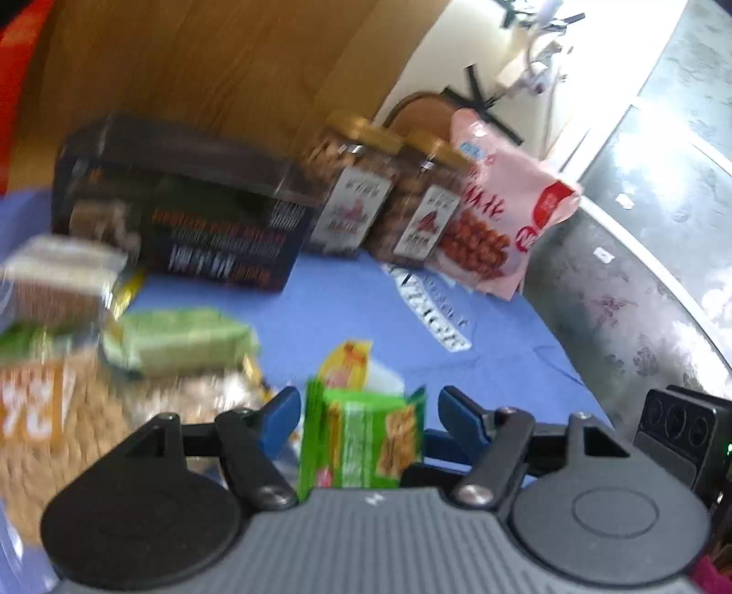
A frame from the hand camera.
- sensor-to-spot at pixel (x=587, y=367) distance (centimeters): 55.5
- depth at the spot at pixel (x=362, y=203) (centimeters): 34.7
- Distance (the spot at pixel (x=503, y=296), the spot at pixel (x=587, y=367)) (centimeters): 23.9
- closer to viewer the spot at pixel (x=352, y=564) vs the spot at pixel (x=503, y=296): spot at pixel (x=352, y=564)
- camera range to the spot at pixel (x=171, y=88) (centimeters): 23.7
- estimated 3D distance, the spot at pixel (x=362, y=203) to the spot at pixel (x=352, y=564) (centimeters): 34.1
